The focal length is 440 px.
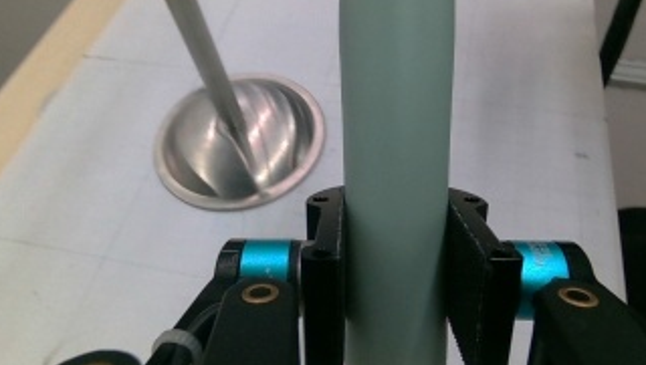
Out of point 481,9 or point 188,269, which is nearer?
point 188,269

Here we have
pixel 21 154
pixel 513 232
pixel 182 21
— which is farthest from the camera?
pixel 21 154

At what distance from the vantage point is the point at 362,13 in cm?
7.8

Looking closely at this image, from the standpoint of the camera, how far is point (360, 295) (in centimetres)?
8.8

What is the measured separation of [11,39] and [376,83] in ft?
6.068

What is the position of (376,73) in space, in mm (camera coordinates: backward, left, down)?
(-78, -10, -19)

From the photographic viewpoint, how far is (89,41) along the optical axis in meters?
0.497

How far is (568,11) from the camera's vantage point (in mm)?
439

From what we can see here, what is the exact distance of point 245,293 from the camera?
0.069 m

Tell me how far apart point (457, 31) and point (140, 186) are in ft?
1.086

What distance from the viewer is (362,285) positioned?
88mm

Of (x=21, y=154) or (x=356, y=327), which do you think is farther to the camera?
(x=21, y=154)

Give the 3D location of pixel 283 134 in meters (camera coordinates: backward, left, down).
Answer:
(-0.379, 0.033, -0.041)

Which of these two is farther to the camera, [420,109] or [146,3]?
[146,3]

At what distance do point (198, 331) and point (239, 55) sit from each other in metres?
0.411

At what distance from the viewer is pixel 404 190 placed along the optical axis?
0.080m

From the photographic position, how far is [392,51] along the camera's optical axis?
0.251 feet

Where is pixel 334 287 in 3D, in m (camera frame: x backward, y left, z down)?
(-0.073, -0.002, 0.018)

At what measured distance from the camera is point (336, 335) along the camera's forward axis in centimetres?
7.7

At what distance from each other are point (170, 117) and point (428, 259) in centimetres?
36.4

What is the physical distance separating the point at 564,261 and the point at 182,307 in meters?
0.288

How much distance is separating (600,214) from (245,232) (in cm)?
26.9

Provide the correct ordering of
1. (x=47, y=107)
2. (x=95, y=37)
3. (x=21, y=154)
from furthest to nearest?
(x=95, y=37) → (x=47, y=107) → (x=21, y=154)
